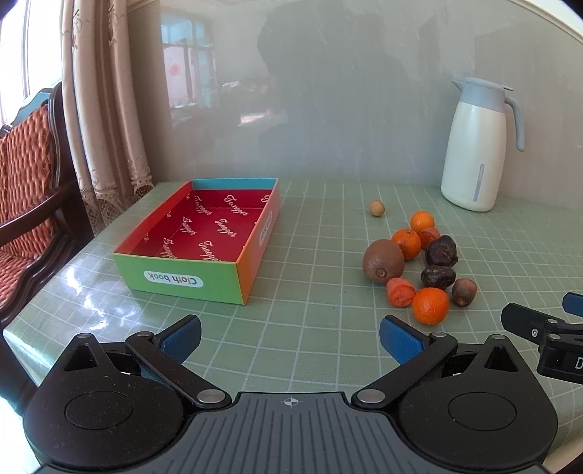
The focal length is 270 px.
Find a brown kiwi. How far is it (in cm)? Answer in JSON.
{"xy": [383, 260], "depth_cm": 28.7}
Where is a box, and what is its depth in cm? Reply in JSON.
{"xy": [201, 245], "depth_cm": 38.3}
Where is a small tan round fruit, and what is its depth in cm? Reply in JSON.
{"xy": [377, 208], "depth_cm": 43.1}
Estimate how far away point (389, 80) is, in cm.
46.1
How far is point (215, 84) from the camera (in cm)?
53.1
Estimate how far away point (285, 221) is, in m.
0.438
